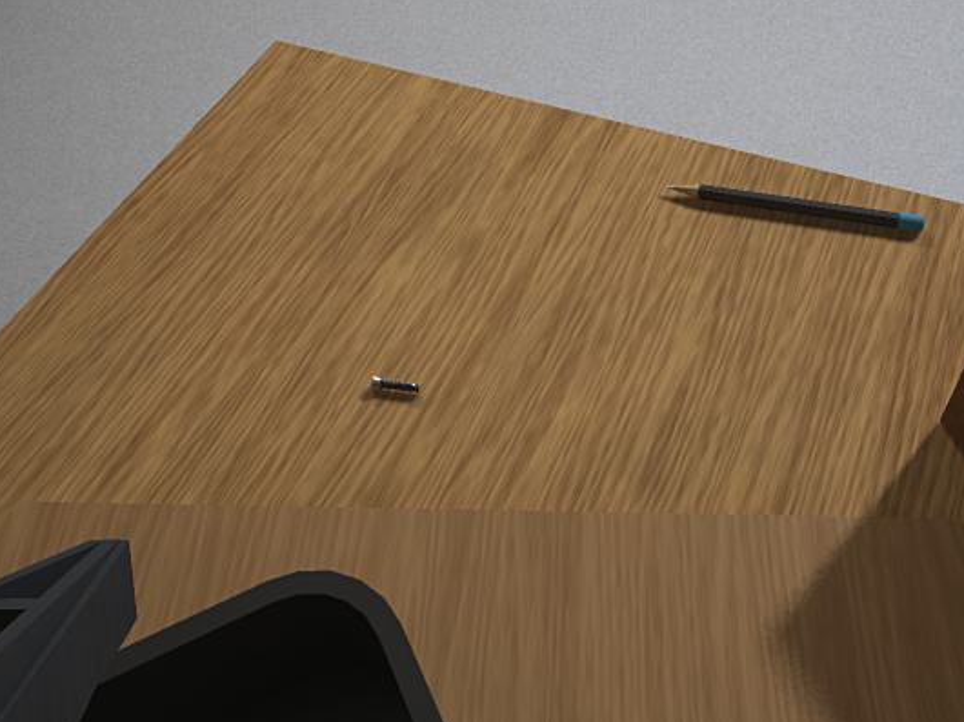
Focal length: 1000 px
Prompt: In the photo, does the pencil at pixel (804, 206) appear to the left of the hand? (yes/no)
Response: no

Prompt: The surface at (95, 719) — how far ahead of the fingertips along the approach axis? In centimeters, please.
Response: 18.3 cm

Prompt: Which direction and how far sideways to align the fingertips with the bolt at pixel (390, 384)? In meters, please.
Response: 0.055 m to the left

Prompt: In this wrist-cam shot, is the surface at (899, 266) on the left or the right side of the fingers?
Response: right

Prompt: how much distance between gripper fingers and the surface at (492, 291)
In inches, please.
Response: 15.2 in

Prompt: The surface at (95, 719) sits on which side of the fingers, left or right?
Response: left

